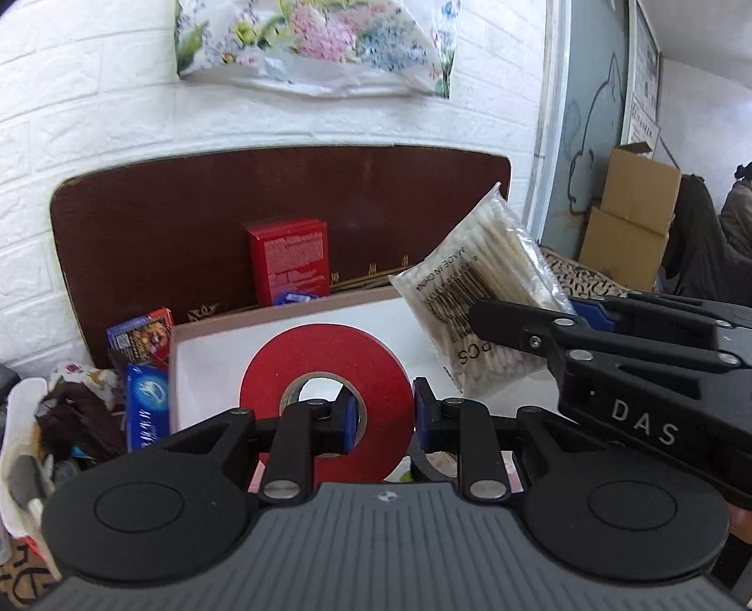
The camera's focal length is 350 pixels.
farther from viewpoint the brown board vs the red carton: the red carton
the red carton_width: 3.8 in
the red tape roll depth from viewpoint: 4.3 in
